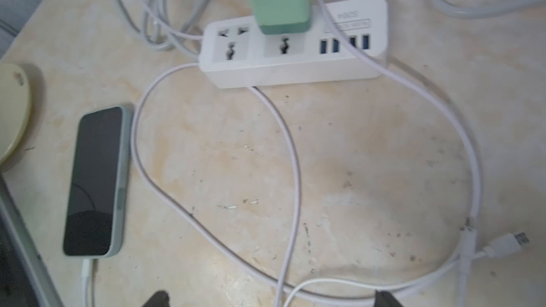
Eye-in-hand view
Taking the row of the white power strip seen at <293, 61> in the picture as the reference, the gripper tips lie below it.
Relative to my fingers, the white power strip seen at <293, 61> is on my right.
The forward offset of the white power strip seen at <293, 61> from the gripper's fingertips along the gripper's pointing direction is 15.7 cm.
